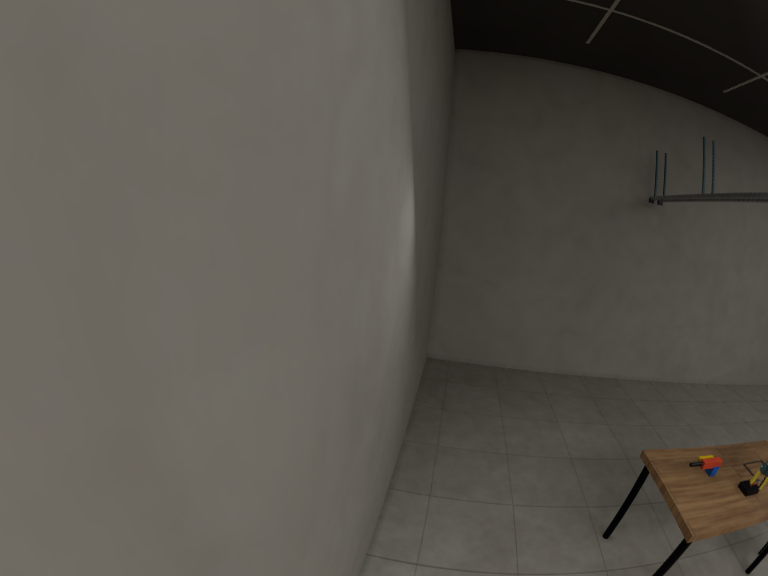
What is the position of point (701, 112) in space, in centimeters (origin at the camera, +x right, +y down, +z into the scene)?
(434.6, -240.2, 283.4)

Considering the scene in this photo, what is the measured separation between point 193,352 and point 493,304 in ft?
13.49

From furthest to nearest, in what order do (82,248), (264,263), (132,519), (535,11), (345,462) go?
(535,11) → (345,462) → (264,263) → (132,519) → (82,248)

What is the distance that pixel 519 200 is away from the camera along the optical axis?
376.7 cm

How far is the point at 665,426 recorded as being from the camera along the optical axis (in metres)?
2.69

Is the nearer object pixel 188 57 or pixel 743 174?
pixel 188 57

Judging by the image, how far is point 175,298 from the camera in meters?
0.25

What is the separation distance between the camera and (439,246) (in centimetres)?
401.2

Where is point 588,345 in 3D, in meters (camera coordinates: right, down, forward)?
(2.664, 0.749, 3.909)

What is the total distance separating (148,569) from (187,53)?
0.45m

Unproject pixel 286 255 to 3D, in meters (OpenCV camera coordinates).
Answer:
(-0.127, -0.042, 0.435)

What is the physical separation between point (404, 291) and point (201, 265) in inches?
51.55

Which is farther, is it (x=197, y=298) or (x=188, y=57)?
(x=197, y=298)

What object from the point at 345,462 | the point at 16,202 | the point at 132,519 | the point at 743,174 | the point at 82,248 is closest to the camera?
the point at 16,202

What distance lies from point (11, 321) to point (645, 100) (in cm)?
522.3

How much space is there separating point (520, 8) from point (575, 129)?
1.65 metres

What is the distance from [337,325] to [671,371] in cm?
531.4

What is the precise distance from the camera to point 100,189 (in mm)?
161

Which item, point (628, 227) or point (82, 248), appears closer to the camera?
point (82, 248)

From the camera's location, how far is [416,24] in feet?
3.46

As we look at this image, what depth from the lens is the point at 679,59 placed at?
6.978 feet

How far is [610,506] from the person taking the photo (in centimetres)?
180.6

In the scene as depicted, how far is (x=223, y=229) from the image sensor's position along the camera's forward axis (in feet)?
0.98
